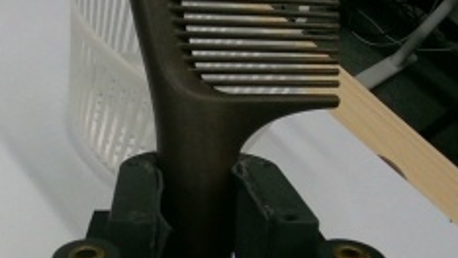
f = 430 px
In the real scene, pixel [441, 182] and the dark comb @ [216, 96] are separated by 0.376 metres, point to point.
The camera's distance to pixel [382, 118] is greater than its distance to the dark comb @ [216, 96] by 0.346 metres.
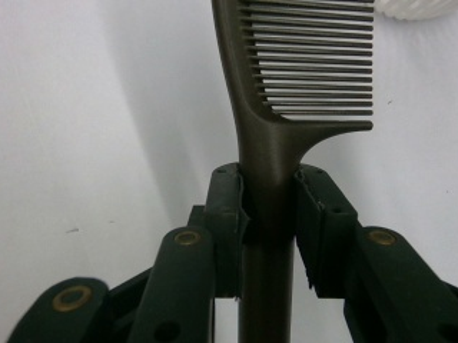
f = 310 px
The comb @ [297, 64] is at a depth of 0.088 metres.
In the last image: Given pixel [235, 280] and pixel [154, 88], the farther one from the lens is pixel [154, 88].
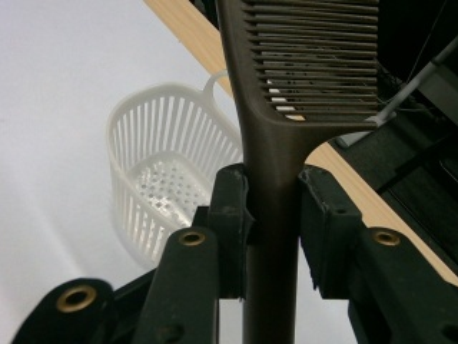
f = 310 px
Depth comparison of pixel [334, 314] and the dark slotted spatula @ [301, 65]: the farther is pixel [334, 314].
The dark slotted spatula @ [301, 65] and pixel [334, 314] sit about 0.254 metres from each other.
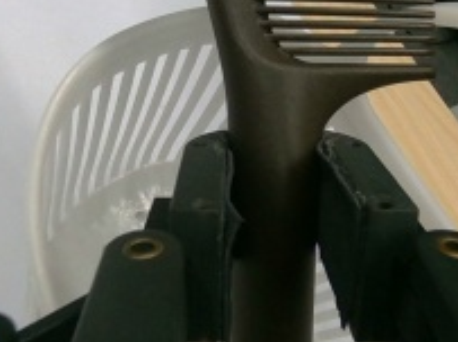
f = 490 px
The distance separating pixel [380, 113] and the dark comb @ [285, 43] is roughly 0.206 metres.
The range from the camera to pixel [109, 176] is 0.176 metres.
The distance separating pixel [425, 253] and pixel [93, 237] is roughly 0.131 metres.
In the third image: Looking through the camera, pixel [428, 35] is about 1.363 metres away.
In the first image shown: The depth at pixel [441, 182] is 0.411 metres.
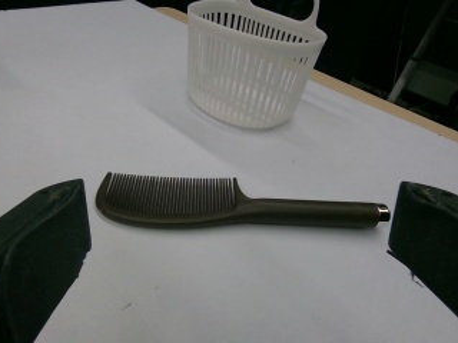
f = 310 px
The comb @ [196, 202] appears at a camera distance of 0.230 metres.
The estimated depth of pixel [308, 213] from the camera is 0.227 metres.
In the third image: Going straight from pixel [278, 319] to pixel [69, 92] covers 0.319 metres.
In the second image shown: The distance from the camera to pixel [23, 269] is 0.154 metres.
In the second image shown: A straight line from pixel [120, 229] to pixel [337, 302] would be 0.124 metres long.
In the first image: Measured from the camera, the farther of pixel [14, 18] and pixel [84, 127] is pixel [14, 18].
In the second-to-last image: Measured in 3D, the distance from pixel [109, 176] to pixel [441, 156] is 0.209 metres.
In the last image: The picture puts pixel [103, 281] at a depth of 0.179 metres.
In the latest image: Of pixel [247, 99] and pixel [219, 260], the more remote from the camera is pixel [247, 99].
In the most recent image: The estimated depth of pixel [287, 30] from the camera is 0.324 metres.
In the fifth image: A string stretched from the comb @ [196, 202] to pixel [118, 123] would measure 0.129 metres.
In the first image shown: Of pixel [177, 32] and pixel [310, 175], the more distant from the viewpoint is pixel [310, 175].
